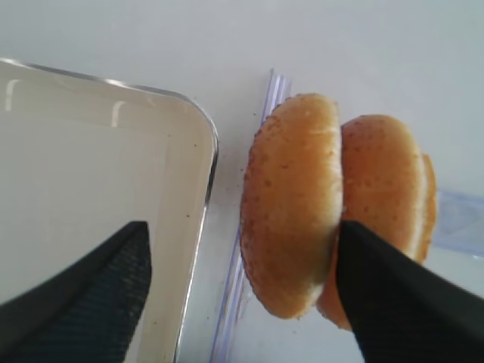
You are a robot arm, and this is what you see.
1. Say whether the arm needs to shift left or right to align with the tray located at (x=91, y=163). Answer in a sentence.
With the gripper as reference, the tray located at (x=91, y=163) sits to the left.
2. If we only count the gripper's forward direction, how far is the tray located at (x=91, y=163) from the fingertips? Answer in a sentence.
The fingertips would come level with the tray located at (x=91, y=163) after a forward move of 10.5 cm.
